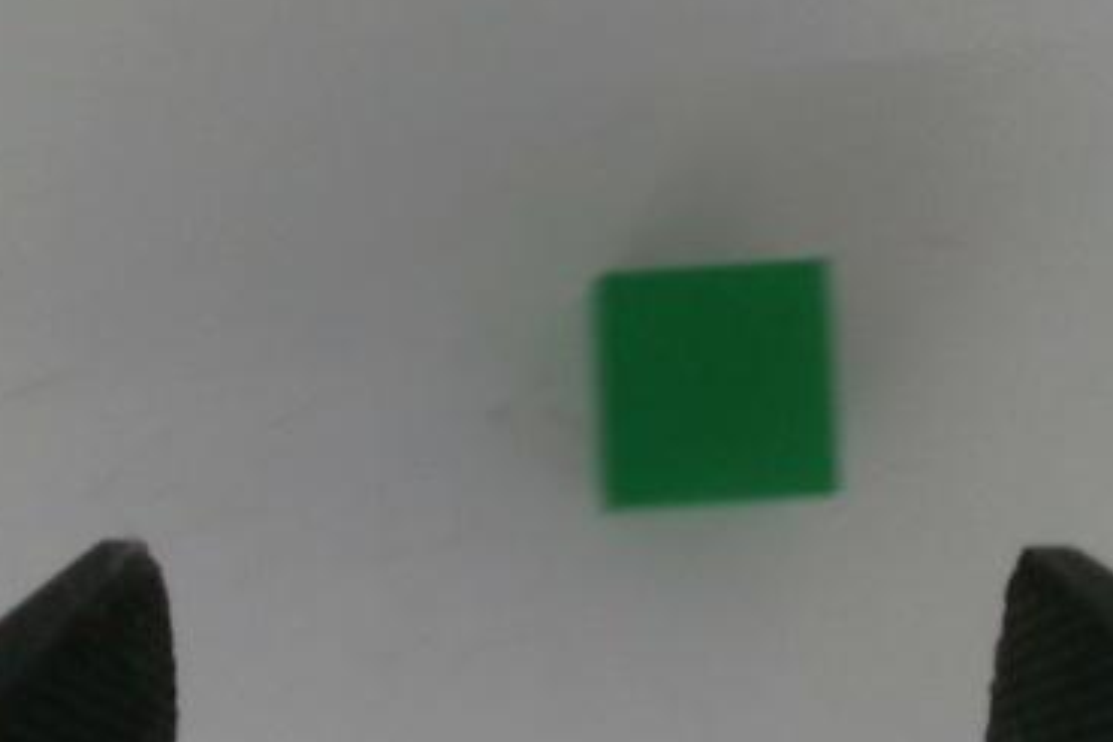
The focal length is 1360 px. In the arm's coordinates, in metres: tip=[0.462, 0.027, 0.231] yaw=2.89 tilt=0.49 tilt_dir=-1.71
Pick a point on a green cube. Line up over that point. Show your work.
Green cube: pixel (716, 387)
Spot straight below the gripper: (591, 527)
Error right in the picture: about 0.029 m
Error up in the picture: about 0.033 m
Picture right, in the arm's axes = (cos(yaw), sin(yaw)) = (cos(2.89), sin(2.89)) = (-0.969, 0.249)
Picture up, in the arm's axes = (-sin(yaw), cos(yaw)) = (-0.249, -0.969)
Move = error right * picture right + error up * picture up = 0.029 * (-0.969, 0.249) + 0.033 * (-0.249, -0.969) = (-0.036, -0.025) m
New position = tip + move = (0.462, 0.027) + (-0.036, -0.025) = (0.426, 0.002) m
Distance to move = sqrt((-0.036)^2 + (-0.025)^2) = 0.044 m
Lined up before moving (within 0.02 m)? 0.044 >= 0.02, so no
